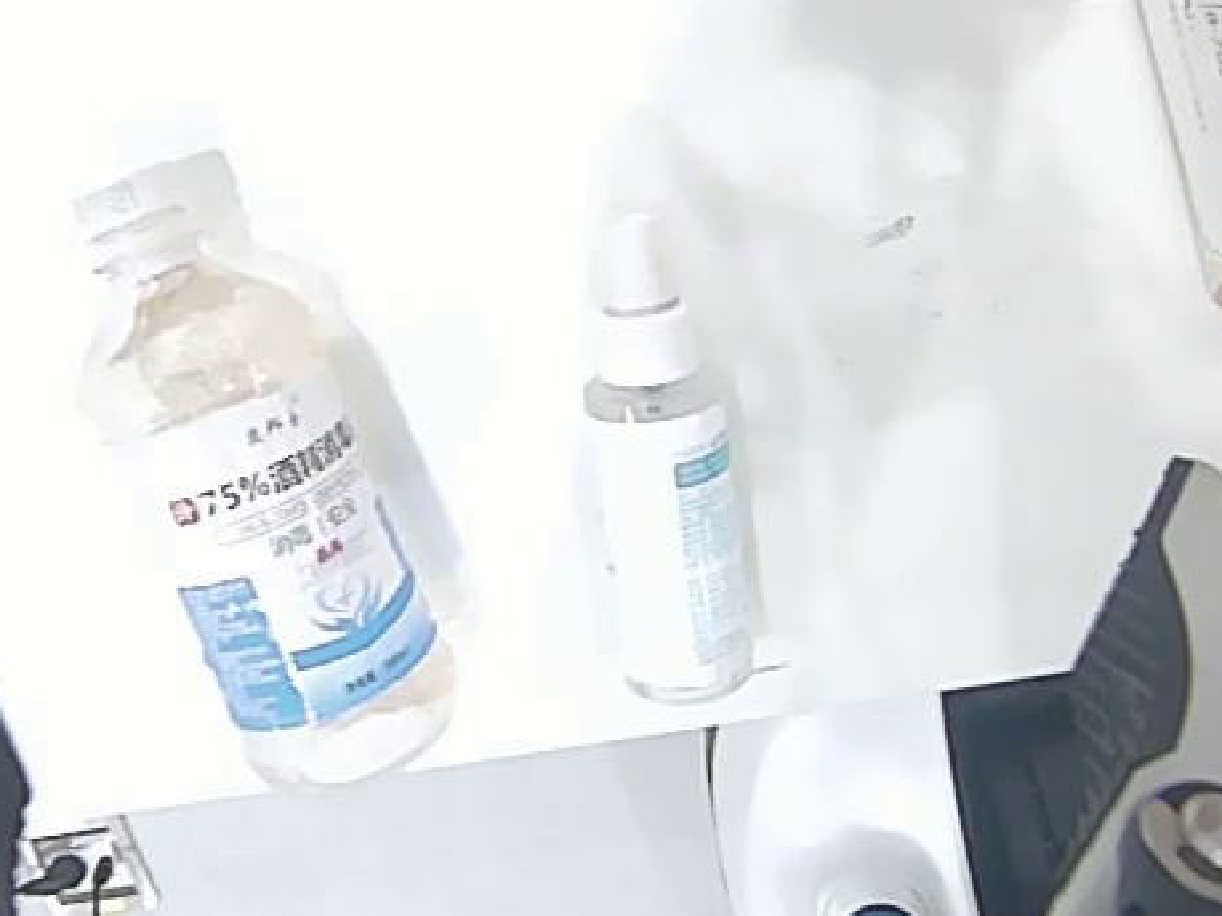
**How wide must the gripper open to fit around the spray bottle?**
Approx. 0.038 m

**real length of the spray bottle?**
Approx. 0.137 m

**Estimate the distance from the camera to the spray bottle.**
Approx. 0.349 m

